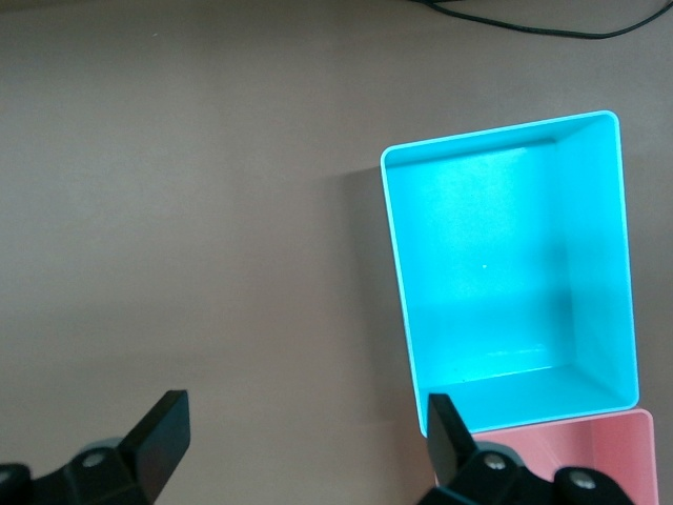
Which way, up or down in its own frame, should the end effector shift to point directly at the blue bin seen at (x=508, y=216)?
up
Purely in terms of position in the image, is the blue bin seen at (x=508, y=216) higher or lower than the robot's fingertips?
higher
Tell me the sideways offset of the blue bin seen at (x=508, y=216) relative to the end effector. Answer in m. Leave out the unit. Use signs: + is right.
0.229
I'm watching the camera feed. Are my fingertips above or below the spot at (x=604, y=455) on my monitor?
above
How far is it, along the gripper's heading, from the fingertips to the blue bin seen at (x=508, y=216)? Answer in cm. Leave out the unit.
35.9
